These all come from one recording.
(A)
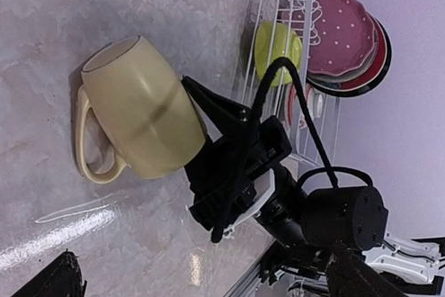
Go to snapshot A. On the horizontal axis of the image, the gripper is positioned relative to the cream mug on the right.
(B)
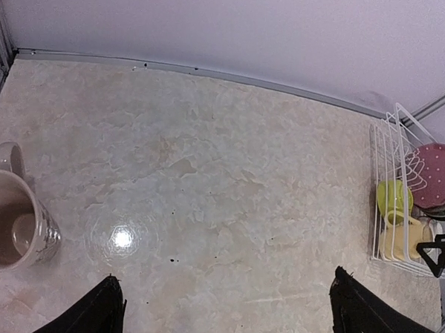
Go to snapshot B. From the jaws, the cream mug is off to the left as seen in the photo.
